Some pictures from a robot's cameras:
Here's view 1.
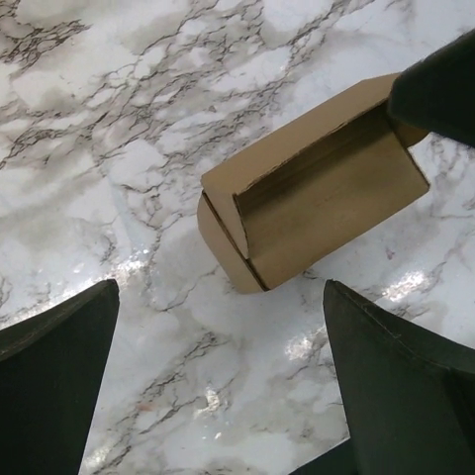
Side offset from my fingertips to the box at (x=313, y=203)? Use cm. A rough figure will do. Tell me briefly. Just about 5 cm right.
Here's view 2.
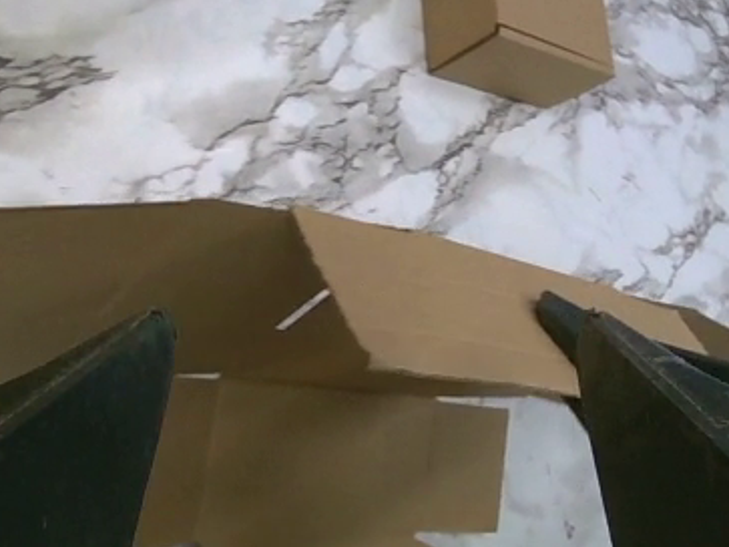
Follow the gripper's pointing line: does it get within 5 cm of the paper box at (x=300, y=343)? No
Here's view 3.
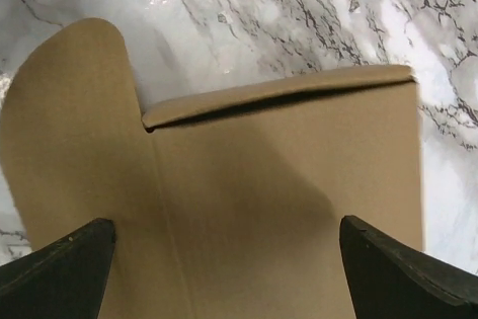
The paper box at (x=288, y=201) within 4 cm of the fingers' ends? Yes
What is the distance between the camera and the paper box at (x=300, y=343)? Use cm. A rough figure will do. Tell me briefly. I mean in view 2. Roughly 27 cm.
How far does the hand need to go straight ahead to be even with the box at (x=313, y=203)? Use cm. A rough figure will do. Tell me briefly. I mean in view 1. Something like 6 cm.
